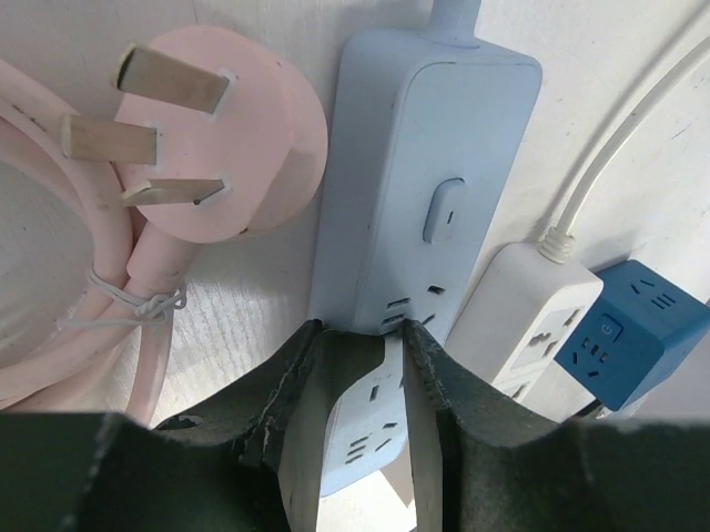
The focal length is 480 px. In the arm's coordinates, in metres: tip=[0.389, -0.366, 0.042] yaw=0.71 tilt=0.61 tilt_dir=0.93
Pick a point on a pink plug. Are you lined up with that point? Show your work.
Pink plug: at (215, 133)
Spot straight below the gripper: (366, 331)
Error right in the picture ≈ -0.033 m
Error up in the picture ≈ 0.078 m
Picture right, in the arm's axes = (cos(yaw), sin(yaw)) = (cos(0.71), sin(0.71)) = (0.758, 0.652)
Picture up, in the arm's axes = (-sin(yaw), cos(yaw)) = (-0.652, 0.758)
Move = error right × picture right + error up × picture up = -0.033 × (0.758, 0.652) + 0.078 × (-0.652, 0.758) = (-0.076, 0.038) m
Goal = tip + move = (0.389, -0.366) + (-0.076, 0.038) = (0.313, -0.328) m
Length of the move = √((-0.076)² + 0.038²) = 0.085 m
Lined up (within 0.02 m)? 0.085 ≥ 0.02, so no
